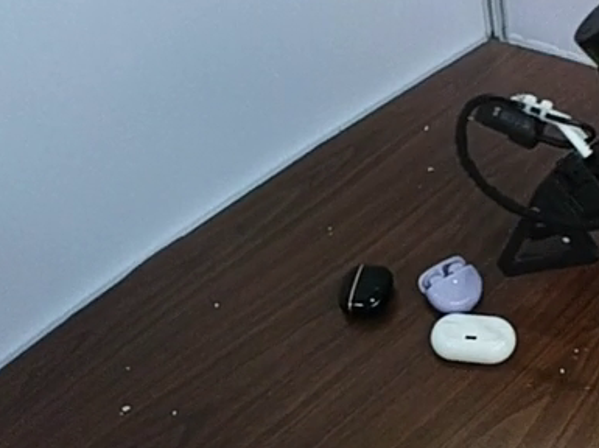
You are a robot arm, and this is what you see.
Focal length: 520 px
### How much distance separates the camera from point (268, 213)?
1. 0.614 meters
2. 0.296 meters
1

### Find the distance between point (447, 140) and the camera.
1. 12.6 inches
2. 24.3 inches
2

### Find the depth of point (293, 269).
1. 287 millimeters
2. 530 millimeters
2

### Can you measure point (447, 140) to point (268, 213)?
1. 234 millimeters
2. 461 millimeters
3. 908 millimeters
1

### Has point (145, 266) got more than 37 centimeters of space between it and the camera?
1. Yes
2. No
1

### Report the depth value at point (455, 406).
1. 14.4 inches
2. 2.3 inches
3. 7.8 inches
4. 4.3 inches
1

